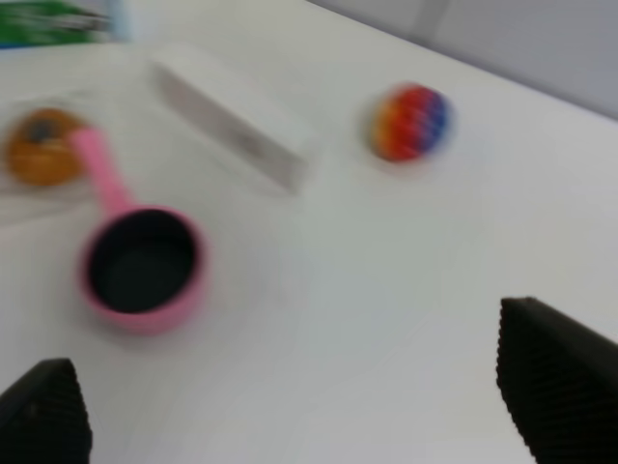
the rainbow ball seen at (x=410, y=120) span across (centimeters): 5.8
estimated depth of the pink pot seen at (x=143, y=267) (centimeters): 43.1
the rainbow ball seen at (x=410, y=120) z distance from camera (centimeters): 46.5
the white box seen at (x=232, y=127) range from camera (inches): 18.1
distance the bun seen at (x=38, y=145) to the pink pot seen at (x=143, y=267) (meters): 0.121
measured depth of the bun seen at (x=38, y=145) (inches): 17.3
